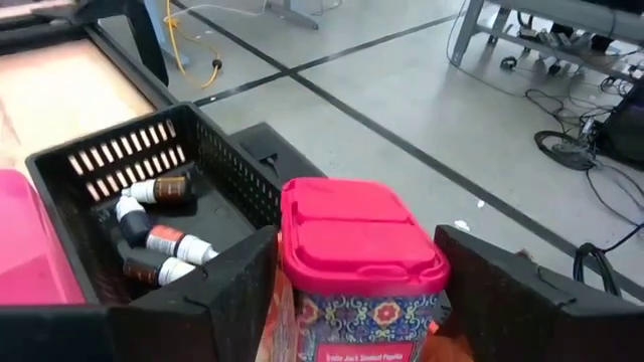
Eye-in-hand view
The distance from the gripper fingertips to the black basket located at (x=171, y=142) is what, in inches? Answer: 8.3 in
